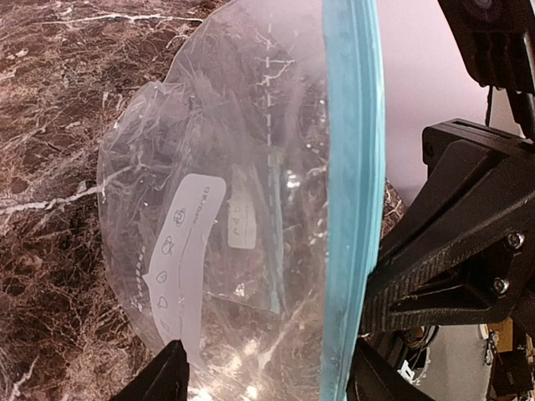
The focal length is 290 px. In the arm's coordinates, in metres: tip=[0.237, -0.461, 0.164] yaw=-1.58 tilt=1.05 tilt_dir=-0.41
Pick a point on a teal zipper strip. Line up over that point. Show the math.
Teal zipper strip: pixel (349, 20)
Where the gripper would land: (164, 346)
Error right in the picture ≈ -0.028 m, ignoring height (the point only appears right of the landing spot because of the viewpoint)
Error up in the picture ≈ 0.064 m
Picture right, in the arm's axes = (cos(yaw), sin(yaw)) = (cos(-1.58), sin(-1.58)) = (-0.009, -1.000)
Picture up, in the arm's axes = (-sin(yaw), cos(yaw)) = (1.000, -0.009)
Move = error right × picture right + error up × picture up = -0.028 × (-0.009, -1.000) + 0.064 × (1.000, -0.009) = (0.064, 0.027) m
Target = tip + move = (0.237, -0.461) + (0.064, 0.027) = (0.301, -0.434) m
Length of the move = √(0.064² + 0.027²) = 0.069 m
Lined up before the move (within 0.02 m)? 0.069 ≥ 0.02, so no
